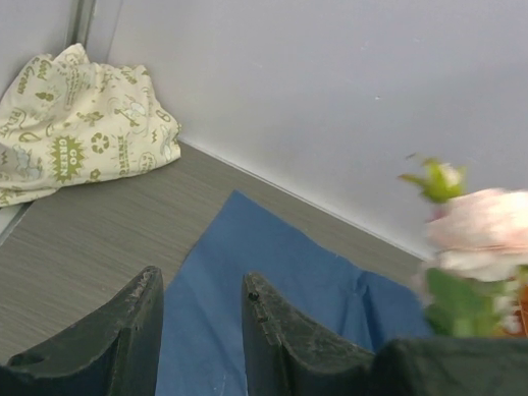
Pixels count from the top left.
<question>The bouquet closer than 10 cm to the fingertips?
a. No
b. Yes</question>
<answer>a</answer>
